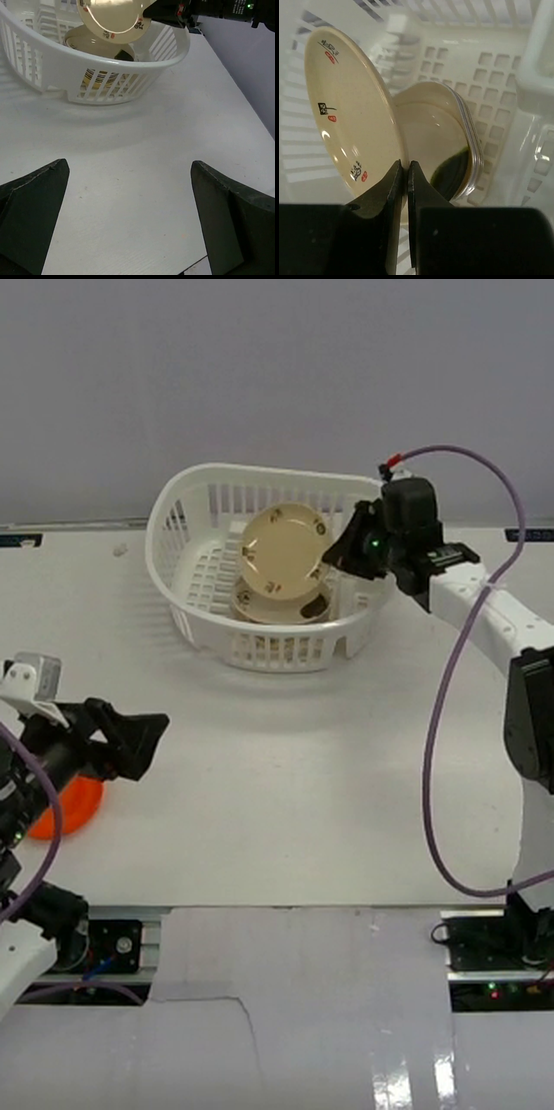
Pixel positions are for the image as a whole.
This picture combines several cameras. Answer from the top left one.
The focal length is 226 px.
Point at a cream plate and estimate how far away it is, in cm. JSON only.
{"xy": [111, 15], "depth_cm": 44.1}
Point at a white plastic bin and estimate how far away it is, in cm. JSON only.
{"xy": [43, 59], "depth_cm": 36.4}
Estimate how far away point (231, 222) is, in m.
0.085
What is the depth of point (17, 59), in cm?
41.5
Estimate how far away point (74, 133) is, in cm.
45.5
